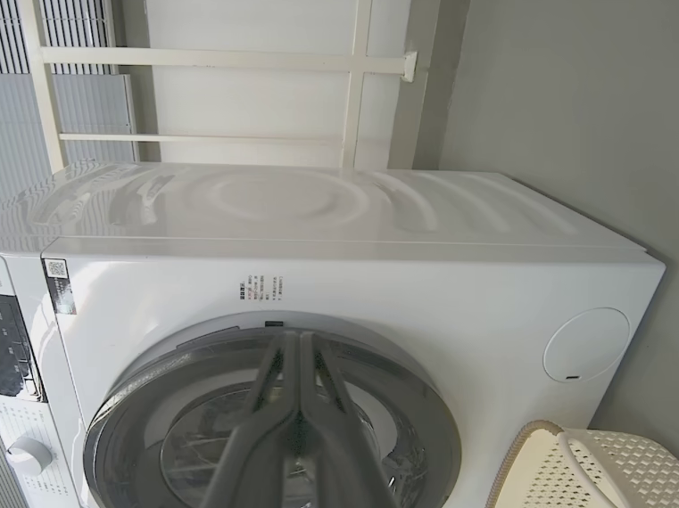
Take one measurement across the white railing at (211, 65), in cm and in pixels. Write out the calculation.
True size ≈ 88.6 cm
Endpoints: (29, 65), (414, 65)
Size in pixels = 414 - 29 = 385 px
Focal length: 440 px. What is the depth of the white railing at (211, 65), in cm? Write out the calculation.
Depth = focal length × true size / size in pixels = 440 × 88.6 / 385 = 101.3 cm
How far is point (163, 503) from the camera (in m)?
0.574
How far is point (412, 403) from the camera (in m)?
0.452
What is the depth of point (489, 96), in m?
0.857
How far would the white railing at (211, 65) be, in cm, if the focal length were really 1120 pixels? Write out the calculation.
Depth = focal length × true size / size in pixels = 1120 × 88.6 / 385 = 257.7 cm
